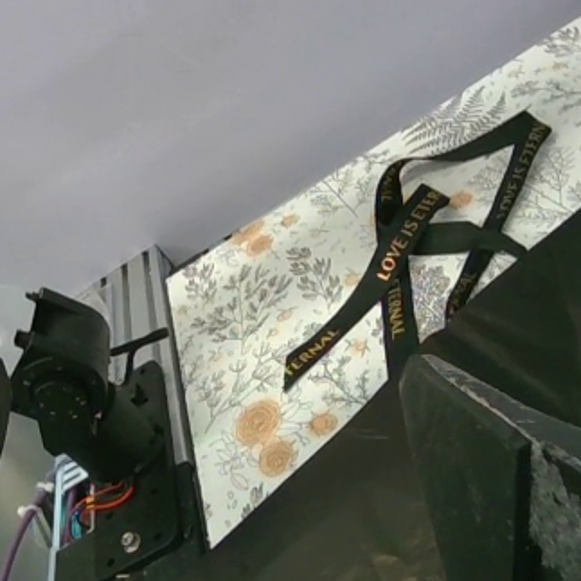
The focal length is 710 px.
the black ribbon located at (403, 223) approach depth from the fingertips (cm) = 30
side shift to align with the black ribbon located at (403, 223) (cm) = 15 to the right
